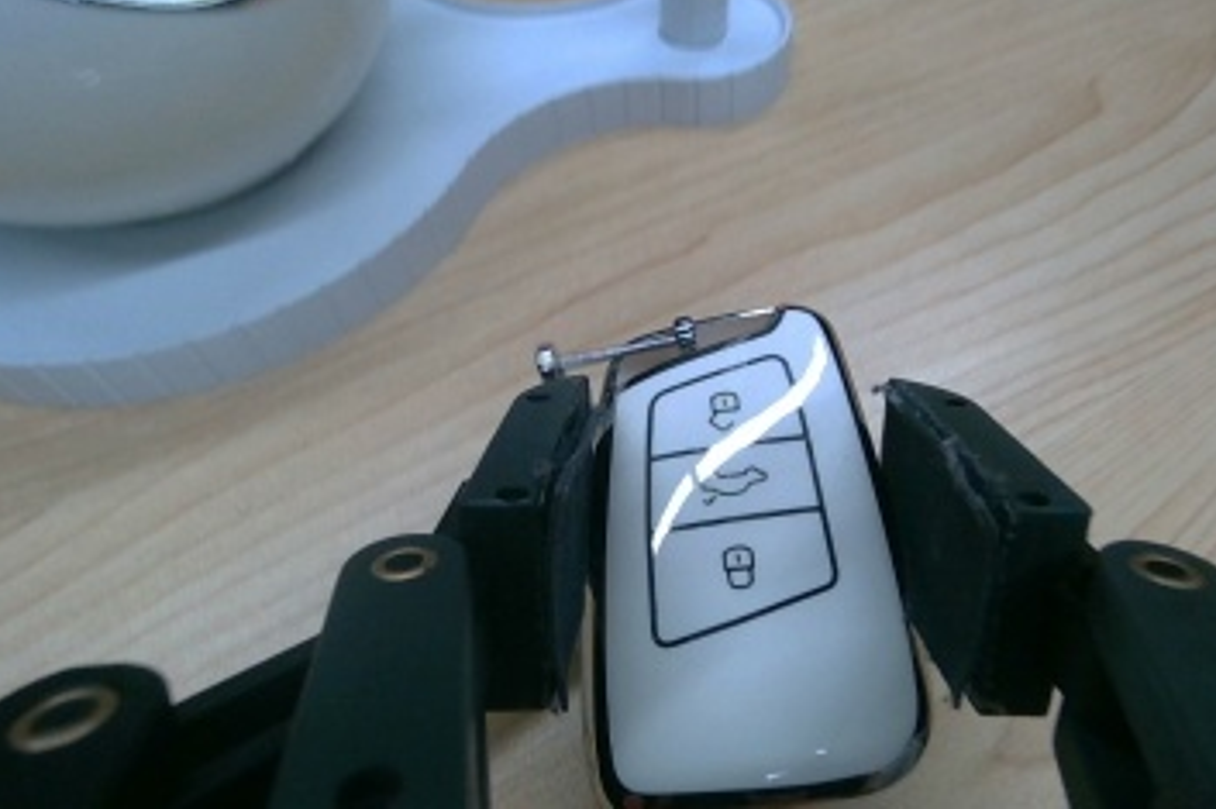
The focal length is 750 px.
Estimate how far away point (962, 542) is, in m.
0.078
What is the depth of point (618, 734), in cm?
8.1
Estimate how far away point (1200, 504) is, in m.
0.147
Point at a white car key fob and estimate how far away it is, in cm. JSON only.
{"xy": [759, 686], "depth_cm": 8.2}
